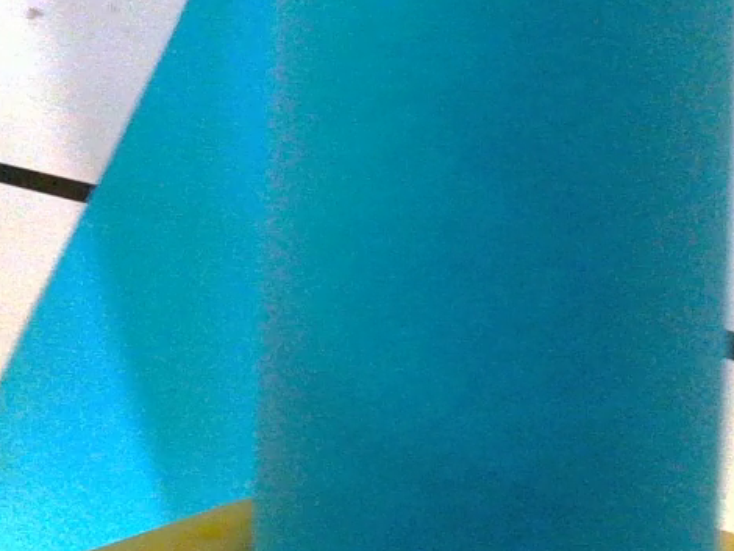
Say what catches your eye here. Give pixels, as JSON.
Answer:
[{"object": "paper", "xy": [495, 309]}]

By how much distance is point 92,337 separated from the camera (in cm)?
12.6

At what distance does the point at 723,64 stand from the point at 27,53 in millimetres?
122

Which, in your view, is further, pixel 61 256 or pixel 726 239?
pixel 61 256

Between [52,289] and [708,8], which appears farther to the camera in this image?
[52,289]

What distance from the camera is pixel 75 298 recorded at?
126 mm

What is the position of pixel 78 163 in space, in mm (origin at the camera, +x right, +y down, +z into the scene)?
(-55, -22, 122)

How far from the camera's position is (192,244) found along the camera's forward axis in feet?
0.376

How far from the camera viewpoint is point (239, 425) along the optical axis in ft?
0.377

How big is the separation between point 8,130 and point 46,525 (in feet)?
0.277

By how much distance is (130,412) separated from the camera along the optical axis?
4.89 inches

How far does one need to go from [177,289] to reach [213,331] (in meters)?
0.011

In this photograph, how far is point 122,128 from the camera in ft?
0.386

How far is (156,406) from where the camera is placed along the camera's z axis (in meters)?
0.122

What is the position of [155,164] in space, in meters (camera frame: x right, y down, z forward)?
(-0.039, -0.020, 0.116)

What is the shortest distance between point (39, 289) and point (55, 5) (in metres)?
0.055

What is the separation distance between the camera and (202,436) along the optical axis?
0.118 m

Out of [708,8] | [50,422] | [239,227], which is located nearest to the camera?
[708,8]
